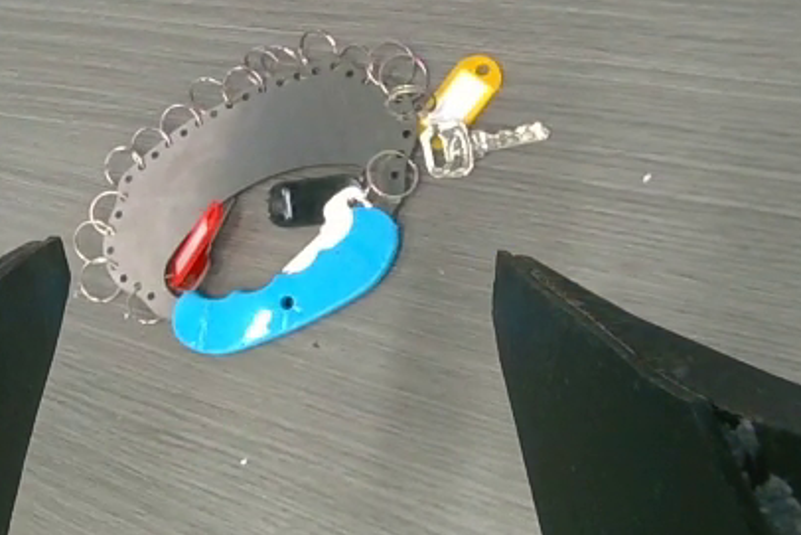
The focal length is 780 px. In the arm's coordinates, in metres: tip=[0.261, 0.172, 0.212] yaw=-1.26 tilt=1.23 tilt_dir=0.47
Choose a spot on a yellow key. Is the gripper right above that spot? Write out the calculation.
Yellow key: at (464, 81)
Going straight down, the gripper lands at: (471, 359)
Offset right in the image: about 0.007 m
Offset up in the image: about 0.121 m
Image right, in the arm's axes = (cos(yaw), sin(yaw)) = (cos(-1.26), sin(-1.26)) = (0.306, -0.952)
Image up, in the arm's axes = (-sin(yaw), cos(yaw)) = (0.952, 0.306)
Move = offset right * image right + offset up * image up = 0.007 * (0.306, -0.952) + 0.121 * (0.952, 0.306) = (0.117, 0.030) m
Goal = tip + move = (0.261, 0.172) + (0.117, 0.030) = (0.378, 0.202) m
Distance to move = sqrt(0.117^2 + 0.030^2) = 0.121 m
Lined up (within 0.02 m)? 0.121 >= 0.02, so no
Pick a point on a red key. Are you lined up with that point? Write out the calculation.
Red key: at (190, 243)
Going straight down, the gripper lands at: (471, 359)
Offset right in the image: about -0.127 m
Offset up in the image: about 0.058 m
Image right, in the arm's axes = (cos(yaw), sin(yaw)) = (cos(-1.26), sin(-1.26)) = (0.306, -0.952)
Image up, in the arm's axes = (-sin(yaw), cos(yaw)) = (0.952, 0.306)
Move = offset right * image right + offset up * image up = -0.127 * (0.306, -0.952) + 0.058 * (0.952, 0.306) = (0.016, 0.139) m
Goal = tip + move = (0.261, 0.172) + (0.016, 0.139) = (0.277, 0.311) m
Distance to move = sqrt(0.016^2 + 0.139^2) = 0.140 m
Lined up (within 0.02 m)? 0.140 >= 0.02, so no
